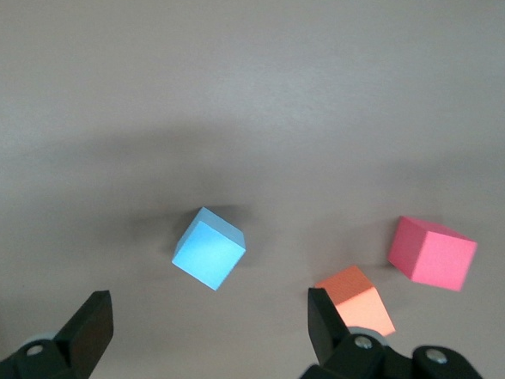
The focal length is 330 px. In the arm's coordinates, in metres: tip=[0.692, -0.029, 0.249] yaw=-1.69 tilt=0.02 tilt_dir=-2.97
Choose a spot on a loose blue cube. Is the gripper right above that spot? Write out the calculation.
Loose blue cube: pixel (209, 248)
Going straight down, the gripper lands at: (220, 194)
Error right in the picture ≈ -0.011 m
Error up in the picture ≈ -0.049 m
Picture right, in the arm's axes = (cos(yaw), sin(yaw)) = (cos(-1.69), sin(-1.69)) = (-0.119, -0.993)
Picture up, in the arm's axes = (-sin(yaw), cos(yaw)) = (0.993, -0.119)
Move = error right * picture right + error up * picture up = -0.011 * (-0.119, -0.993) + (-0.049) * (0.993, -0.119) = (-0.047, 0.017) m
Goal = tip + move = (0.692, -0.029) + (-0.047, 0.017) = (0.645, -0.012) m
Length of the move = sqrt((-0.047)^2 + 0.017^2) = 0.050 m
Lined up (within 0.02 m)? 0.050 >= 0.02, so no
